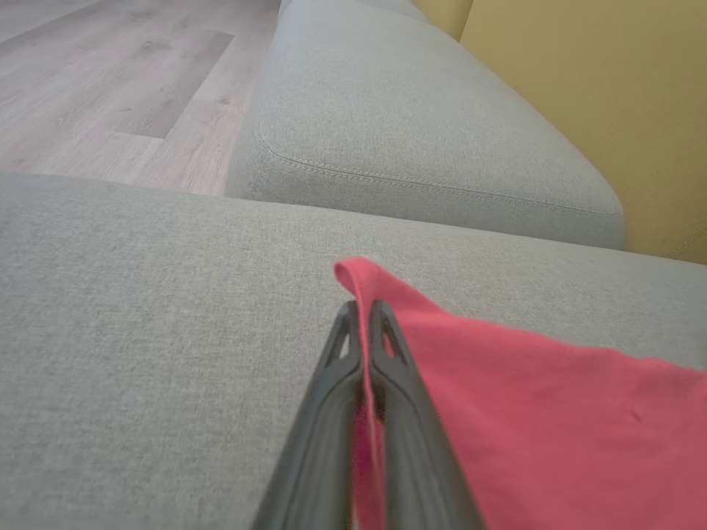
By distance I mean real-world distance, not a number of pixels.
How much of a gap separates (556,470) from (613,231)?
0.484 m

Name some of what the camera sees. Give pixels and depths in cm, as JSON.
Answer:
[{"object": "wooden floor", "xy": [77, 73], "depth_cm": 120.4}, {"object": "yellow backrest", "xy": [665, 110], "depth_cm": 51.1}]

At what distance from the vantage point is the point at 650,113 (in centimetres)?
53.3

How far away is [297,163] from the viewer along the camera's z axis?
404 millimetres

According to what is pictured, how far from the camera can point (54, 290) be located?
172 mm

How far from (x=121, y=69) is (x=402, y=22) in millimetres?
998

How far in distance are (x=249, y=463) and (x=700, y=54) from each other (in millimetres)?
727

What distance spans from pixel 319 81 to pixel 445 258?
0.388 m

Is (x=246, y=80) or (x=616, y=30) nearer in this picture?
(x=616, y=30)

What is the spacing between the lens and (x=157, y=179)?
868mm

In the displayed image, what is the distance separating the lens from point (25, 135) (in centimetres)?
89.2

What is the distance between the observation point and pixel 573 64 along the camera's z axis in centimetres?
71.0

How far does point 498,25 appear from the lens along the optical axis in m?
1.014

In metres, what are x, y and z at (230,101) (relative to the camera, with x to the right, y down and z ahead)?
(-0.430, -0.573, 1.288)

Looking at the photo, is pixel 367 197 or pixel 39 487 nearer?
pixel 39 487

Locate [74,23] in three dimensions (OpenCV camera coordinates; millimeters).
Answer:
(-1219, -1058, 1567)

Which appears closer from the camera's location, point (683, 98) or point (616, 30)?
point (683, 98)

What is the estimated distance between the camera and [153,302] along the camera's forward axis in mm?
176
